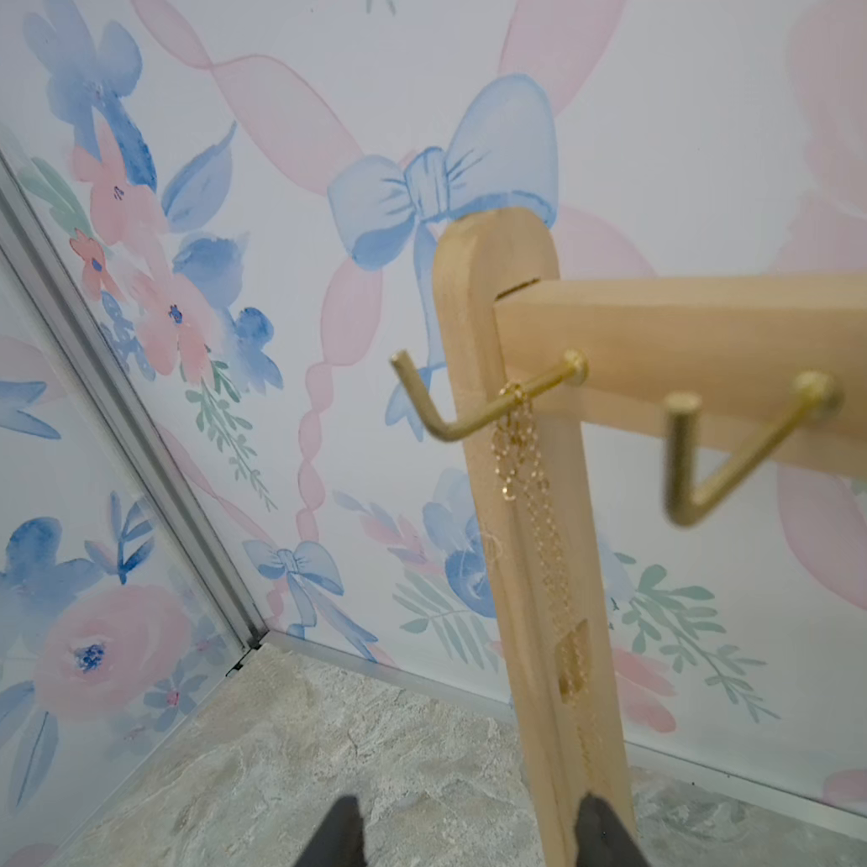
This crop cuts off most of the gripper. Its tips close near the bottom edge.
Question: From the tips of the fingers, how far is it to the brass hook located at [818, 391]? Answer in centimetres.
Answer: Around 8.0 cm, I'd say.

